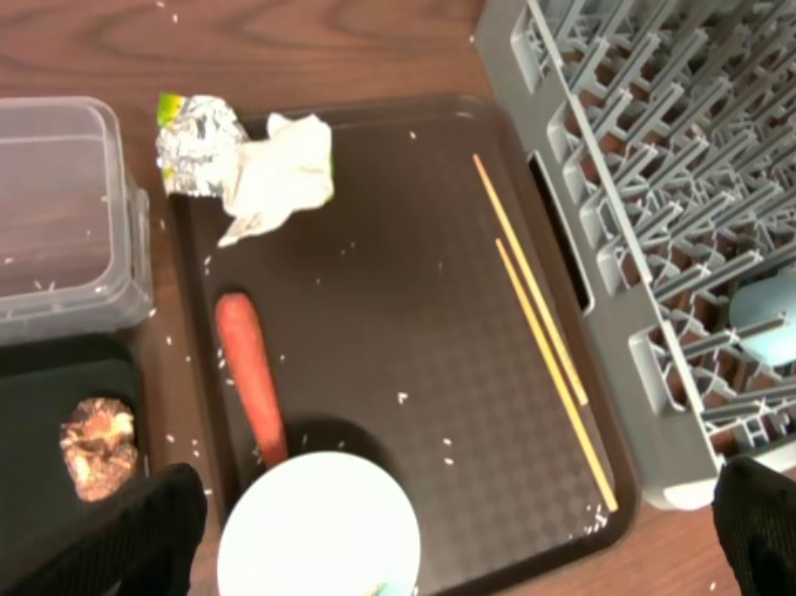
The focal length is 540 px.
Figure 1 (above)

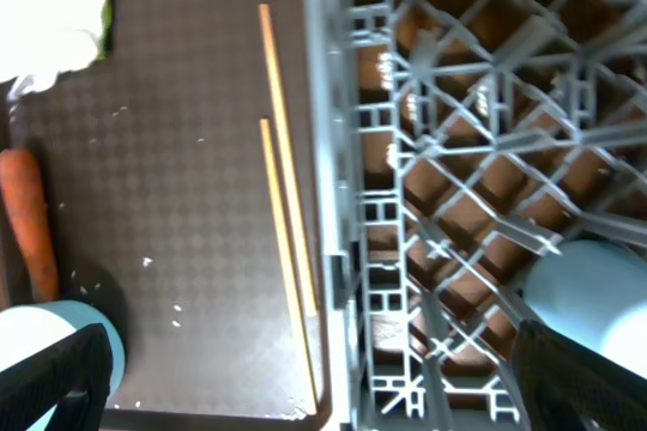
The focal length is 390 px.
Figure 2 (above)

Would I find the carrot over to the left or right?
Left
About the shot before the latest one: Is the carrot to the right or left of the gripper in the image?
Left
